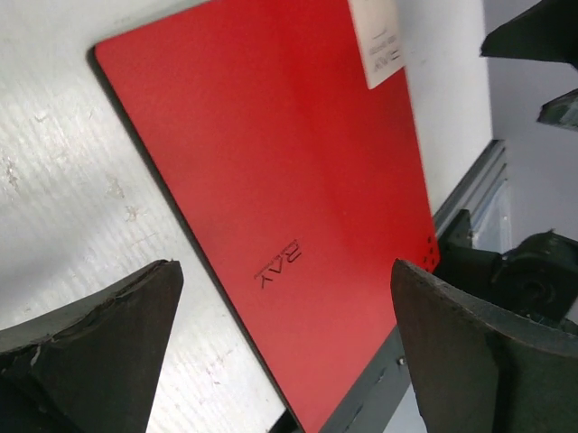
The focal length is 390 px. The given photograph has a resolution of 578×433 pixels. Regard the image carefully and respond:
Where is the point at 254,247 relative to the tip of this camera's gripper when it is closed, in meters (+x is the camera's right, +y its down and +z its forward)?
(-0.019, -0.001, 0.088)

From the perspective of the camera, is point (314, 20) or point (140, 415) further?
point (314, 20)

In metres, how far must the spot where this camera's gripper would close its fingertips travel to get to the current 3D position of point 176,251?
0.08

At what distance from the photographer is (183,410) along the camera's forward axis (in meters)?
0.21

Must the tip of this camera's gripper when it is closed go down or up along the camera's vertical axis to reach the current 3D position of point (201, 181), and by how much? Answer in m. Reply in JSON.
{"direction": "up", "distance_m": 0.038}

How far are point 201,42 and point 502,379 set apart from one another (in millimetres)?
189

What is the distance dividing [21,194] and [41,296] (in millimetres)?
42

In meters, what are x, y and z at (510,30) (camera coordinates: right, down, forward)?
(0.165, -0.139, 0.290)

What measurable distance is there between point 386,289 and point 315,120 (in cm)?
18.0

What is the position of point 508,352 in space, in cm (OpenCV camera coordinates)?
(3.9, 2.4, 7.0)

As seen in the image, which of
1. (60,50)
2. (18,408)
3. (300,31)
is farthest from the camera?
(300,31)

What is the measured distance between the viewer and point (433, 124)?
0.43m

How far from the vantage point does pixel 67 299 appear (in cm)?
16.4

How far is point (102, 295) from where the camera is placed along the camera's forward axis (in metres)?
0.10

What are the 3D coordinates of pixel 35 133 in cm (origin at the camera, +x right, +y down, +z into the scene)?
(-9.8, -3.2, 15.0)

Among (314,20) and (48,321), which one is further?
(314,20)

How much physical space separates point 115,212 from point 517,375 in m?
0.16

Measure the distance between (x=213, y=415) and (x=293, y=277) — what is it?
0.10 m

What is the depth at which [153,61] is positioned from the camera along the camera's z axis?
0.18 meters

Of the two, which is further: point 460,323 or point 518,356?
point 460,323

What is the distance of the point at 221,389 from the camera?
9.19 inches

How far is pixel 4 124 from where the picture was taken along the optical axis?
0.14 metres

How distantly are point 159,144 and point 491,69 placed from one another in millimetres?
597

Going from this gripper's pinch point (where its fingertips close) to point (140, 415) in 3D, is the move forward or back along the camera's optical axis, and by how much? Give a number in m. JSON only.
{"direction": "back", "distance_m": 0.037}

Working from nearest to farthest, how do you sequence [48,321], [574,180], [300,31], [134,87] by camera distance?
1. [48,321]
2. [134,87]
3. [300,31]
4. [574,180]

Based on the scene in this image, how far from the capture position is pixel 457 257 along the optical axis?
45.1 centimetres

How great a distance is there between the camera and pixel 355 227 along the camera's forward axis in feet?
1.03
